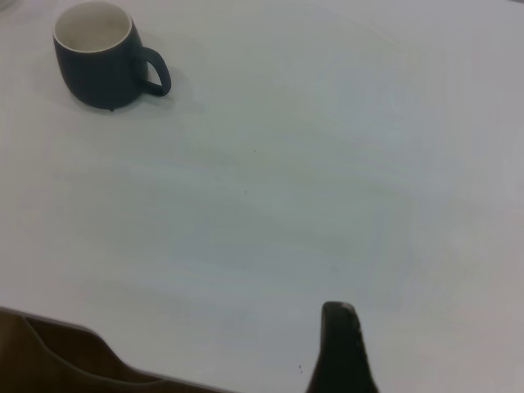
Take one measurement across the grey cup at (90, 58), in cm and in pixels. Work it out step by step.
Actual span ≈ 9.1 cm
Edge pixels: (60, 67), (141, 43)
Apparent span = √((141 - 60)² + (67 - 43)²) = 84 px
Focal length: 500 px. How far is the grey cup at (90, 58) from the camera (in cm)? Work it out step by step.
Distance = focal length · actual span / apparent span = 500 · 9.1 / 84 = 54.2 cm
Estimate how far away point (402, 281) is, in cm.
48.6
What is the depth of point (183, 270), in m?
0.486
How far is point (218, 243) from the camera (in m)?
0.501
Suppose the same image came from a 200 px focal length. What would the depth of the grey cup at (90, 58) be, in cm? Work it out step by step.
Distance = focal length · actual span / apparent span = 200 · 9.1 / 84 = 21.7 cm
